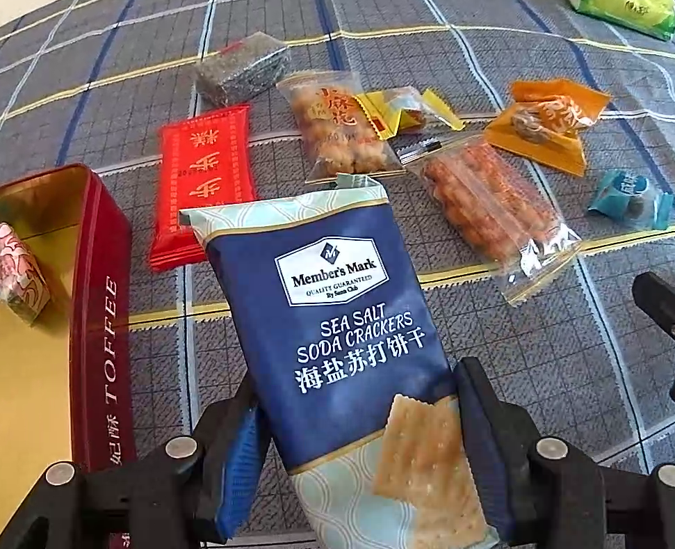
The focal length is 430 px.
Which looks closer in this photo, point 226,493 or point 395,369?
point 226,493

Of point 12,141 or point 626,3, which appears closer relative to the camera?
point 12,141

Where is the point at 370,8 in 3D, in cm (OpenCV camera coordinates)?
(2.6, -23.8, 33.0)

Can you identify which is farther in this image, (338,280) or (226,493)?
(338,280)

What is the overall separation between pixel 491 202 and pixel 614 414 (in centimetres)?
12.4

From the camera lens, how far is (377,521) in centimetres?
9.3

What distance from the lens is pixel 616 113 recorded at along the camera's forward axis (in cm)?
26.5

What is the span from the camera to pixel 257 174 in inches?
9.41

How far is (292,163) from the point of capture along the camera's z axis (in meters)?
0.241

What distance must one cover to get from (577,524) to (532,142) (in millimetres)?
237

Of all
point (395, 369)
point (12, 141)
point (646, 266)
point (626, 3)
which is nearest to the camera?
point (395, 369)

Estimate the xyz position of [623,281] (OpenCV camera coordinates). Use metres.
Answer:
(0.158, 0.005, 0.200)

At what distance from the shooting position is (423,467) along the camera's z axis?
0.097 metres

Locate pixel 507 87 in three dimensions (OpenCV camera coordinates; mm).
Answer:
(124, -137, 274)

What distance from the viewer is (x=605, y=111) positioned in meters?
0.265

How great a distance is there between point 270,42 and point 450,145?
0.145 metres

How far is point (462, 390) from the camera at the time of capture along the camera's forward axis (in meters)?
0.102

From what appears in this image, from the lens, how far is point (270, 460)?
0.551 ft

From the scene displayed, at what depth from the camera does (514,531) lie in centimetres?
6.0

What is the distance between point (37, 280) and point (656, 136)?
1.400ft

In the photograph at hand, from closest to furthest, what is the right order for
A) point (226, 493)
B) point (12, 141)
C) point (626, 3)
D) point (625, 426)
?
point (226, 493) → point (625, 426) → point (12, 141) → point (626, 3)

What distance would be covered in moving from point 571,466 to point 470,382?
37mm

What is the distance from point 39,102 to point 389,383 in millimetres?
383
